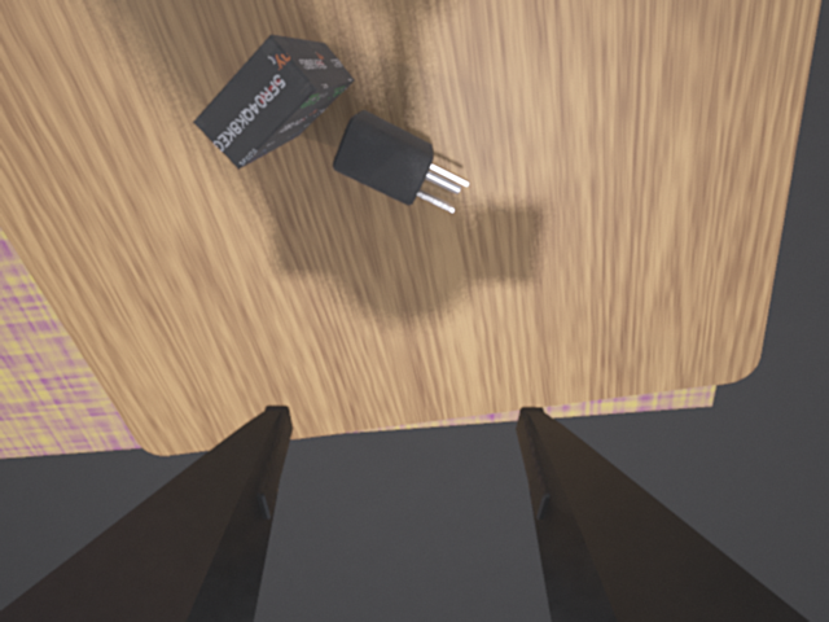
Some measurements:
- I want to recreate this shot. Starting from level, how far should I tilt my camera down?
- roughly 62°
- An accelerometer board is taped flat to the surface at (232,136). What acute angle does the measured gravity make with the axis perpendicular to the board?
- roughly 0°
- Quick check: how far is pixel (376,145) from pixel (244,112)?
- roughly 55 mm
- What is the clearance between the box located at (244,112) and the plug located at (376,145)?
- roughly 11 mm
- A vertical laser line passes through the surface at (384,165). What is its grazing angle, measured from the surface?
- roughly 90°
